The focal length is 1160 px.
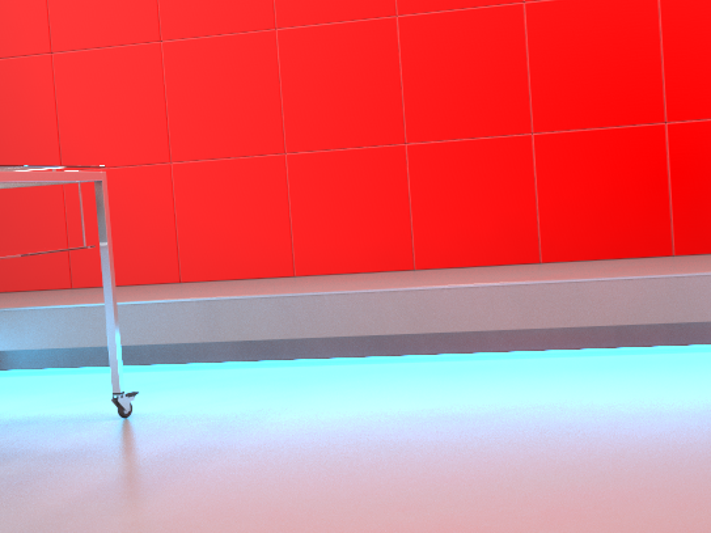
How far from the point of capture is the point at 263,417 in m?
3.07

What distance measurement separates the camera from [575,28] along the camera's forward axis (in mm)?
4351

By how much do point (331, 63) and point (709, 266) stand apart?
1.72 meters

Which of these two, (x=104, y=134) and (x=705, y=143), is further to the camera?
(x=104, y=134)

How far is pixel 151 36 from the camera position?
15.8ft

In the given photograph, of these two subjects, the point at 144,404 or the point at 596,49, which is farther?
the point at 596,49

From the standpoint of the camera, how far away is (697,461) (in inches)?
88.3

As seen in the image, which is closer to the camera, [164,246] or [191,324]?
[191,324]

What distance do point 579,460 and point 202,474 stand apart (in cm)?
79

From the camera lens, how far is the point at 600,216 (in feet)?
14.4

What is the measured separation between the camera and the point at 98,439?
2.94m

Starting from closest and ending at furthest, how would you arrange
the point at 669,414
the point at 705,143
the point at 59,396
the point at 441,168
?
1. the point at 669,414
2. the point at 59,396
3. the point at 705,143
4. the point at 441,168

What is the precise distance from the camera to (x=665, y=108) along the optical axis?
14.1 ft

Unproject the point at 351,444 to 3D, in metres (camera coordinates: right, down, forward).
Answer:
(-0.01, 0.40, 2.65)

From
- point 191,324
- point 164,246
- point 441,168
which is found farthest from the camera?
point 164,246

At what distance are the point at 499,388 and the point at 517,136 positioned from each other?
1494mm

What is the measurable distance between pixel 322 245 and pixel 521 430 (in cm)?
215

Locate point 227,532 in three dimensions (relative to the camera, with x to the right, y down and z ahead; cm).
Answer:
(-22, 46, 202)

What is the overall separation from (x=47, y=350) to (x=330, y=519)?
2.58 m

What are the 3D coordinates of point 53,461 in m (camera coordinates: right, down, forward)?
(-0.70, 0.45, 2.72)

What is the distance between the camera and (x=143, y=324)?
4.04m

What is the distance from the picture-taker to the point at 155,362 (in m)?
4.26

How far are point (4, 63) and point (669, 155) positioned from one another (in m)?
2.80
